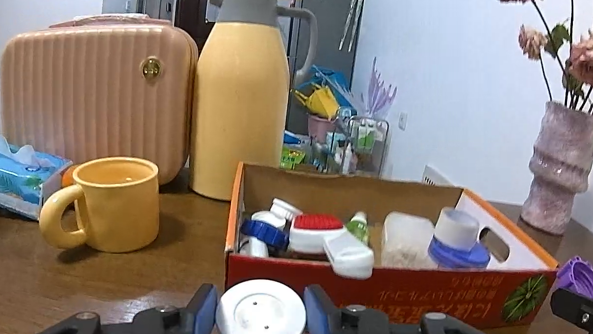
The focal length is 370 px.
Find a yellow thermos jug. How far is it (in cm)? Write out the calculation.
Position in the image: (240, 98)
Opposite edges: (195, 82), (287, 100)
Apparent span = √((287 - 195)² + (100 - 82)²) = 94 px
Real span ≈ 13.3 cm
Depth = focal length · real span / apparent span = 370 · 13.3 / 94 = 52.4 cm
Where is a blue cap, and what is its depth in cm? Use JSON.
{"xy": [448, 258], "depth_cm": 31.3}
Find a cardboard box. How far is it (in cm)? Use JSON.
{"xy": [507, 293], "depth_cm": 27.9}
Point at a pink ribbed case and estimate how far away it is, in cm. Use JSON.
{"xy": [80, 98], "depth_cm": 45.9}
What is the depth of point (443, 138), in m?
1.425
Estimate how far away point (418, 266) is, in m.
0.368
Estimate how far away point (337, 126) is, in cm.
226.2
